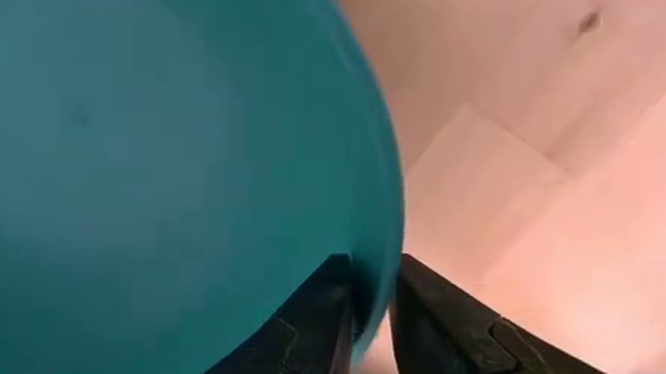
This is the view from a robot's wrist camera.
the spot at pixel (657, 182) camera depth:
15.1 cm
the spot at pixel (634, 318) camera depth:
17.5 cm
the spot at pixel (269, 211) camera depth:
13.7 cm
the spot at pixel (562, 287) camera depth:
16.9 cm
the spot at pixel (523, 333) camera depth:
6.9 cm
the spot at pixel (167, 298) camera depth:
15.3 cm
